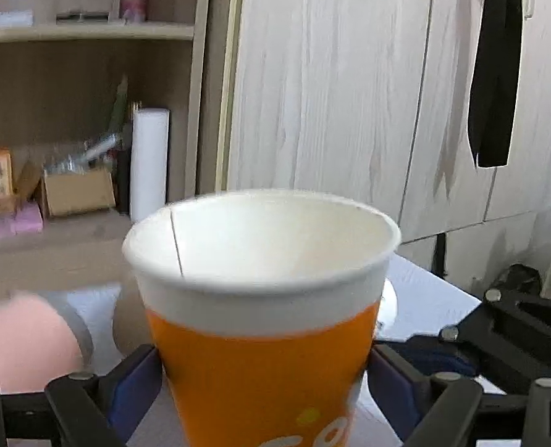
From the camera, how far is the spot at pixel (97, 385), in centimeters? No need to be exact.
Somewhere near 10 cm.
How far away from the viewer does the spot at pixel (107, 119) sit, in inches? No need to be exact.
33 in.
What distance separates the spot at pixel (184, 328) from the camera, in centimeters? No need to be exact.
I'd say 11 cm.
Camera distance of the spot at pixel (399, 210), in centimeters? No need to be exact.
That's 88 cm.
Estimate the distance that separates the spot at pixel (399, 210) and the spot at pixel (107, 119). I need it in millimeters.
I get 599 mm.
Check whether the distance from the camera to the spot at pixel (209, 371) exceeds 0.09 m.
yes
